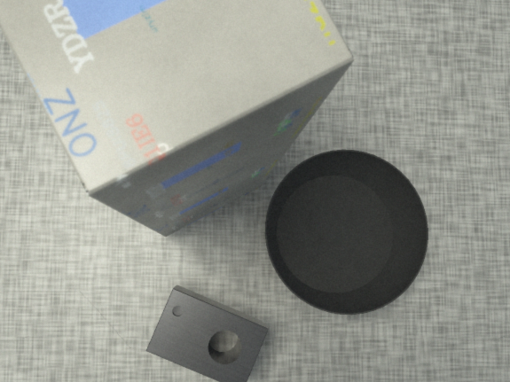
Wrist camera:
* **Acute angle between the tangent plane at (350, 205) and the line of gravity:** 90°
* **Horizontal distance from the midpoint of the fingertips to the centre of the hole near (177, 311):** 2 centimetres
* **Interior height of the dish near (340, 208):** 3 centimetres
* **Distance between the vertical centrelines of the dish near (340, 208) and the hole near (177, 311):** 13 centimetres
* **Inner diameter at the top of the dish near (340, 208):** 12 centimetres
